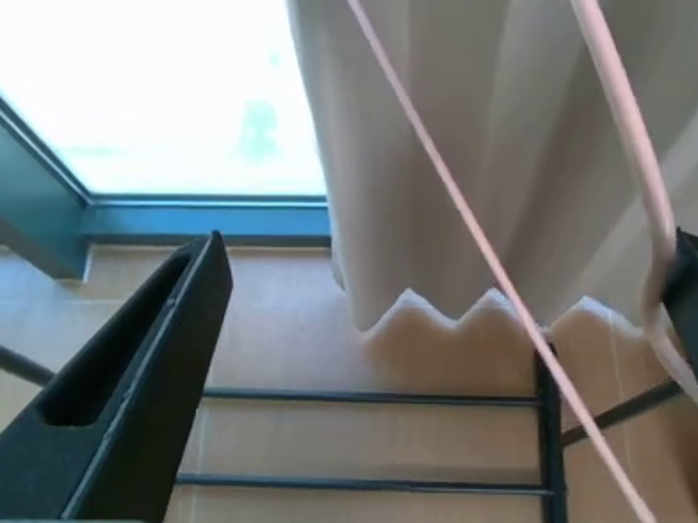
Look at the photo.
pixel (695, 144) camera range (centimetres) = 58.6
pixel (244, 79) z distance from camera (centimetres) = 101.0
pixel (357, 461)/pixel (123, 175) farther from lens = pixel (123, 175)
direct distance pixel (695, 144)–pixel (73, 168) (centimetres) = 118.4
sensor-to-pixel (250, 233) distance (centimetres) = 131.8
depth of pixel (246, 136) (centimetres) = 115.3
